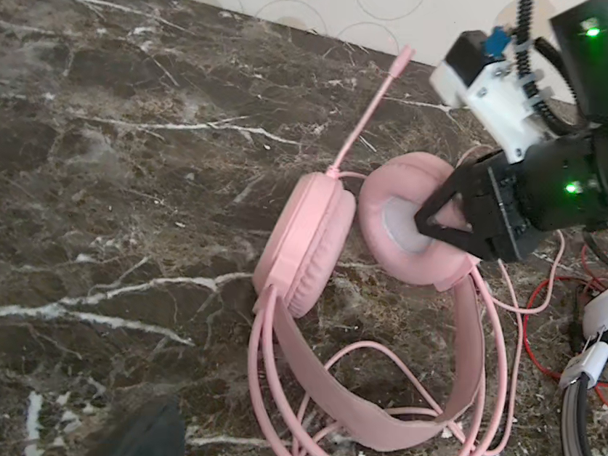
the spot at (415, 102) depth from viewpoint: 63.3 centimeters
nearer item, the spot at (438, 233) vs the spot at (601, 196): the spot at (601, 196)
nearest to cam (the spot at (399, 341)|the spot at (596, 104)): the spot at (596, 104)
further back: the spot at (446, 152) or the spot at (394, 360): the spot at (446, 152)
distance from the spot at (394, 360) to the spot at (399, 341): 2.7 centimeters
